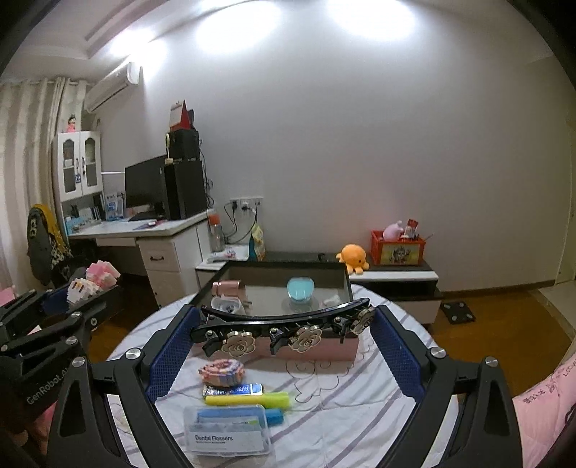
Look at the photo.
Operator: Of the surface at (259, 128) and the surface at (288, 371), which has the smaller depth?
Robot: surface at (288, 371)
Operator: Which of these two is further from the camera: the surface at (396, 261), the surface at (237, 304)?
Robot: surface at (396, 261)
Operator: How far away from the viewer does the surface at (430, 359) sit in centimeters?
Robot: 6.1
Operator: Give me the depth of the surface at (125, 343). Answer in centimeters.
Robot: 30.5
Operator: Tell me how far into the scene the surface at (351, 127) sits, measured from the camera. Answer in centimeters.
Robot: 120.4
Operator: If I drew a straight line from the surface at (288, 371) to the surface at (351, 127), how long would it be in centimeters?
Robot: 137.5
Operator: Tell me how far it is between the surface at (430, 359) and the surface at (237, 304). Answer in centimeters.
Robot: 31.4
